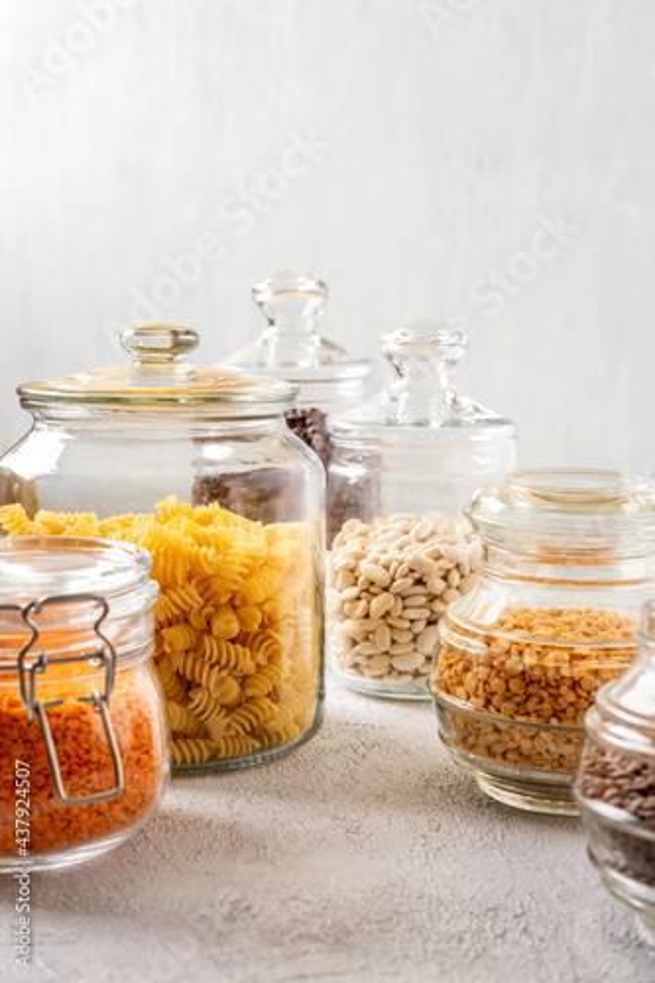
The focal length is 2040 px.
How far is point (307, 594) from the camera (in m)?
1.039
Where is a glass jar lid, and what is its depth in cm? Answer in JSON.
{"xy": [160, 378], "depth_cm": 100.8}
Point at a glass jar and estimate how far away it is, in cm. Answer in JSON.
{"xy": [408, 510], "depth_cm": 116.3}
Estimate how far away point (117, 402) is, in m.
0.980
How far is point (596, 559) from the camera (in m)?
0.950
